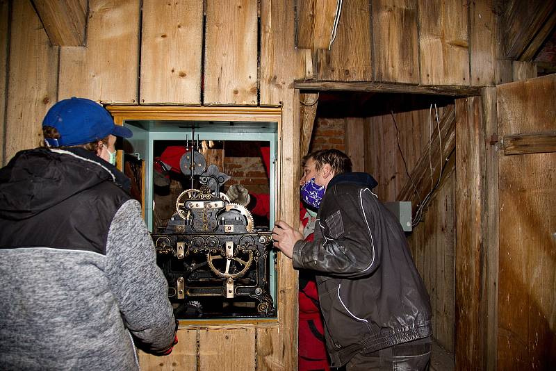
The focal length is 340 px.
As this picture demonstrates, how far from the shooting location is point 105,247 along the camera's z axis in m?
1.10

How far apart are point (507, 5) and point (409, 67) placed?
73cm

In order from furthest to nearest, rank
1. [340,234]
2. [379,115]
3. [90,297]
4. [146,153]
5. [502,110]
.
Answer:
[379,115] → [146,153] → [502,110] → [340,234] → [90,297]

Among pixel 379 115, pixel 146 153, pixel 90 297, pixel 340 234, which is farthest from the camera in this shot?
pixel 379 115

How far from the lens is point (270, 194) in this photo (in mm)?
2332

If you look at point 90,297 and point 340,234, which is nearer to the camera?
point 90,297

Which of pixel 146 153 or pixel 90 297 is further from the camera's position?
pixel 146 153

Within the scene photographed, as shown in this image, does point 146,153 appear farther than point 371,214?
Yes

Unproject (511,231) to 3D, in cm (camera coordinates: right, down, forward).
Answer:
(131, 26, 190)

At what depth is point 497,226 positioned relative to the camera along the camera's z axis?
197cm

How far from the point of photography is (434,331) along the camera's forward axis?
10.8ft

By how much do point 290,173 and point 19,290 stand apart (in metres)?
1.24

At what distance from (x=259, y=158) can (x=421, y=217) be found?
201 cm

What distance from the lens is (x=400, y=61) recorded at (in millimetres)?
1937

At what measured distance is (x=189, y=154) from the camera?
2.10 metres

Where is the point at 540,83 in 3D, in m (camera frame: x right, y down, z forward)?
(1.42, -0.55, 1.83)

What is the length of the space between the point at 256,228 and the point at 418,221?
76.6 inches

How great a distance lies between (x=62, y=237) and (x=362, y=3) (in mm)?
1897

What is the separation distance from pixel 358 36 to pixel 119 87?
53.2 inches

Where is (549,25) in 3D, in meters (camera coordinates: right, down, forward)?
(1.52, -0.90, 1.89)

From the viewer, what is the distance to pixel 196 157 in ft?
6.87

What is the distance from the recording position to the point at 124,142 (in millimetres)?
1985

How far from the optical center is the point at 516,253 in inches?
74.2
